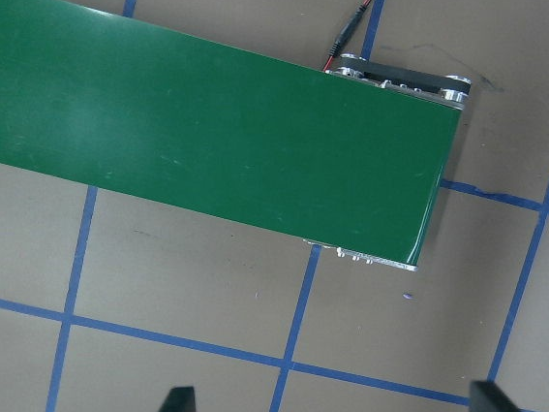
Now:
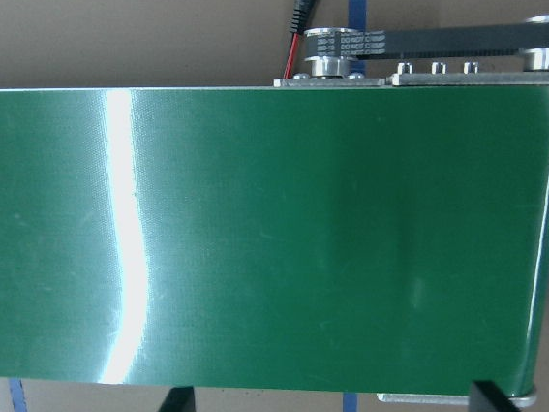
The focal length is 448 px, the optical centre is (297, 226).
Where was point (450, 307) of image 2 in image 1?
[385, 207]
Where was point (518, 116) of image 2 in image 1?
[434, 117]
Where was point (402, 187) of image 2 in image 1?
[375, 138]
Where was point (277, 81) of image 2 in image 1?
[327, 70]
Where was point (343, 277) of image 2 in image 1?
[335, 178]
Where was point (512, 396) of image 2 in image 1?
[405, 263]
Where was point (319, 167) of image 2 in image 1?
[337, 117]
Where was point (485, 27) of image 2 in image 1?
[428, 74]
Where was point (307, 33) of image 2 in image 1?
[342, 55]
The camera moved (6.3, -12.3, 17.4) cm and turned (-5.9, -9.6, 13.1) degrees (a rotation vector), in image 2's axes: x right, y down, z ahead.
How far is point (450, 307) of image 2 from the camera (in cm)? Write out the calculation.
Match in image 1: (385, 207)
Lens distortion: small
Without the rotation = (385, 207) rotated by (5.9, 9.6, -13.1) degrees = (455, 129)
Shift in y = 129 - 307 = -178 px
Pixels from centre = 129 - 226 = -97 px
Depth = (focal length * move down - pixels from centre * move ahead) / shift = (448 * (-12.3) - (-97) * 17.4) / (-178) = (-5510.4 - (-1687.8)) / (-178) = -3822.6 / (-178) = 21.5 cm
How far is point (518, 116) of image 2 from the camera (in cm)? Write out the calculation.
Match in image 1: (434, 117)
Lens distortion: small
Without the rotation = (434, 117) rotated by (5.9, 9.6, -13.1) degrees = (490, 17)
Shift in y = 17 - 116 = -99 px
Pixels from centre = 17 - 226 = -209 px
Depth = (focal length * move down - pixels from centre * move ahead) / shift = (448 * (-12.3) - (-209) * 17.4) / (-99) = (-5510.4 - (-3636.6)) / (-99) = -1873.8 / (-99) = 18.9 cm
